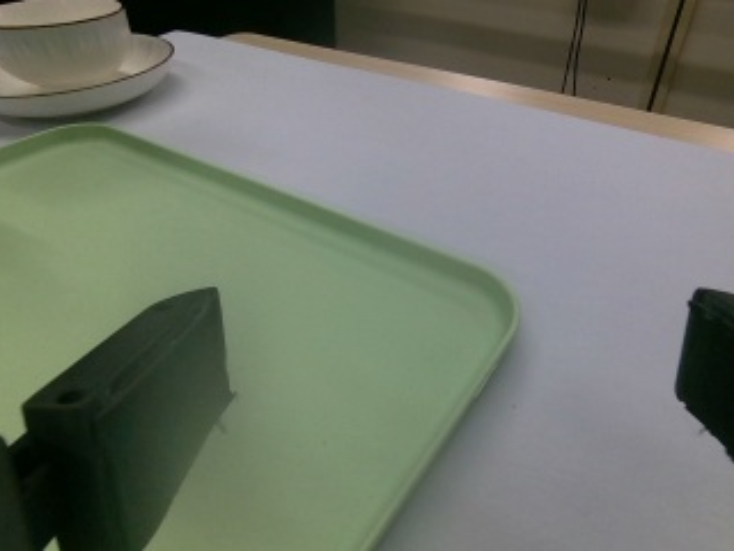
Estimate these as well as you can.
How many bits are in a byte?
Eight

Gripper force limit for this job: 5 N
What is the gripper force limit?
5 N

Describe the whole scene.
A light green tray with a raised rim lies on a pale, bluish-white tabletop. A white bowl with a dark rim sits on a matching dish at the upper left. Two dark gripper fingers reach in from the left and right, and two dark cords hang in front of a beige background.

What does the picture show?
A green tray on a pale table, with a bowl and saucer behind it and dark gripper fingers in front.

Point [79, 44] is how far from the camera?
16.5 inches

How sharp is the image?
Slightly soft and grainy

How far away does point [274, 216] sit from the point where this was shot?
11.7 inches

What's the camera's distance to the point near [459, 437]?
7.2 inches

